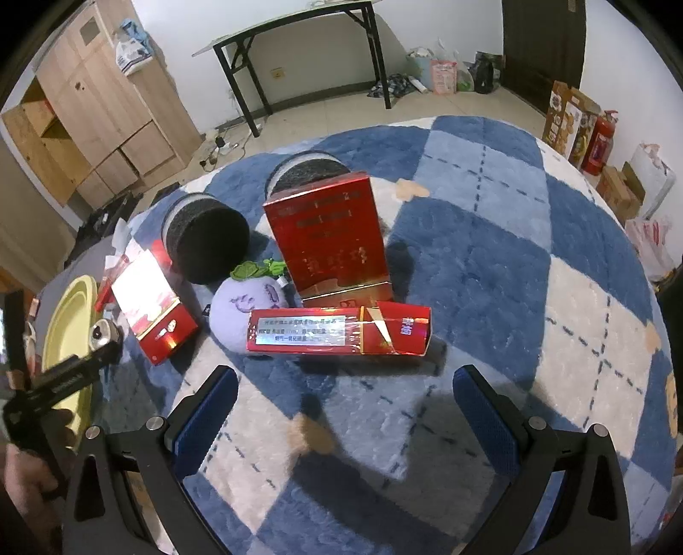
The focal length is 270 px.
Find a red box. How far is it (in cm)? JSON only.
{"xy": [323, 224], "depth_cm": 13.4}
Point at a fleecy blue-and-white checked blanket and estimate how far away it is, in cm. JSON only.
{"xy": [333, 457], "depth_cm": 14.7}
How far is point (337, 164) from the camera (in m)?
0.168
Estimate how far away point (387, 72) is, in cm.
132.6
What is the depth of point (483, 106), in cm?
114.3
